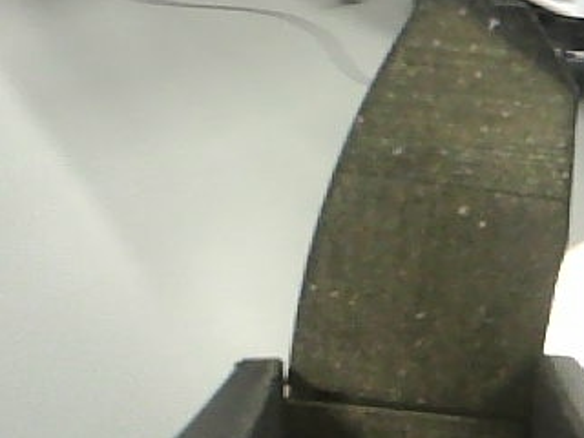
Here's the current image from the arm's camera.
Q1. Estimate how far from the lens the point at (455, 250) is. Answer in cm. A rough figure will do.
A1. 12 cm

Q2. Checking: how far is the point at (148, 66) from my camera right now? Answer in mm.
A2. 2548 mm

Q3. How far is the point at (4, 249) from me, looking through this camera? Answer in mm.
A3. 1921 mm

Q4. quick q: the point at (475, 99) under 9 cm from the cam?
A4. no

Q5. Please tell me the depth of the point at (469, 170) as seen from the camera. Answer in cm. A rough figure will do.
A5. 12 cm

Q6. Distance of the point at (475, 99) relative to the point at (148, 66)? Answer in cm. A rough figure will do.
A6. 249 cm

